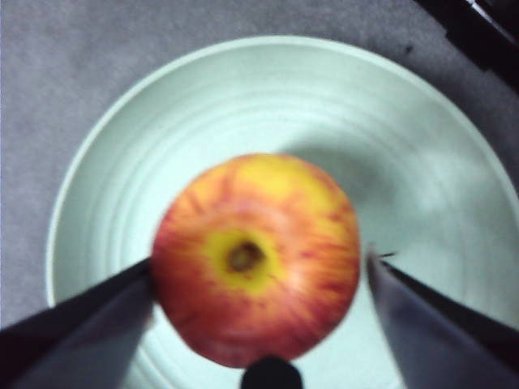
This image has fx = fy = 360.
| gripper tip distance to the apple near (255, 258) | 2.4 cm. |
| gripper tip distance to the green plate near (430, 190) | 7.7 cm. |
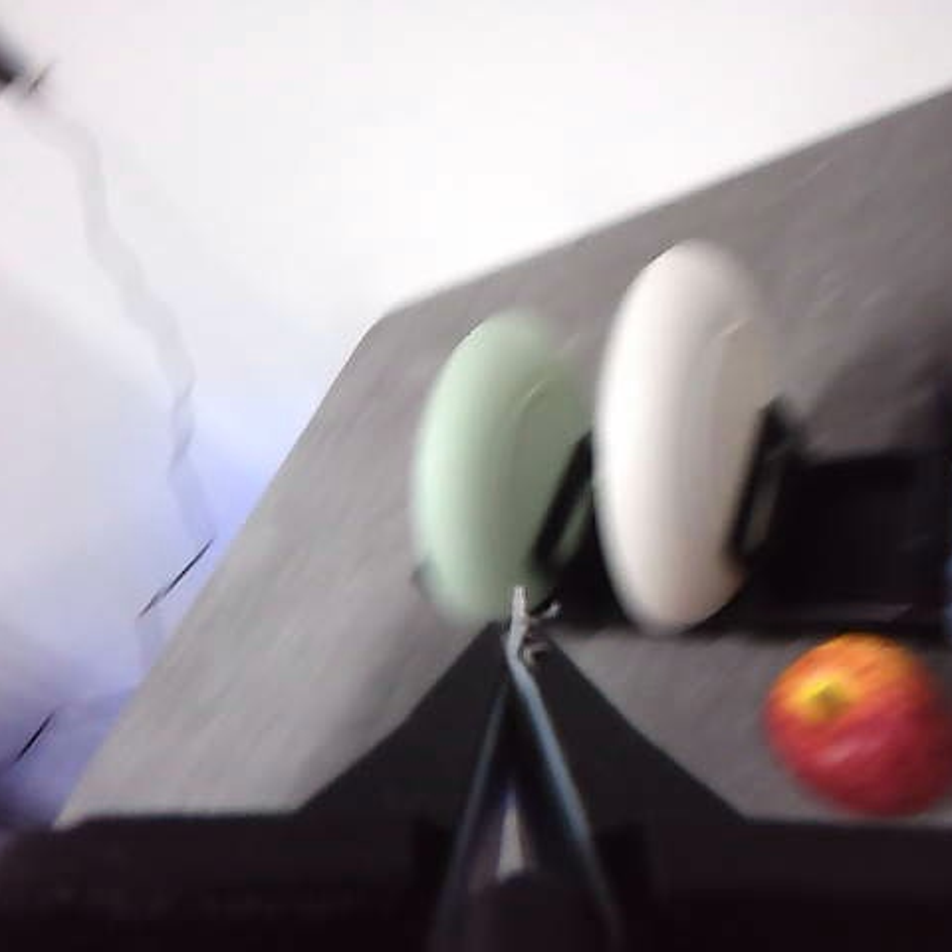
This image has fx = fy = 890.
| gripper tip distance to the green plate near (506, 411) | 38.3 cm. |
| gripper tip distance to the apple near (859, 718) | 27.3 cm. |
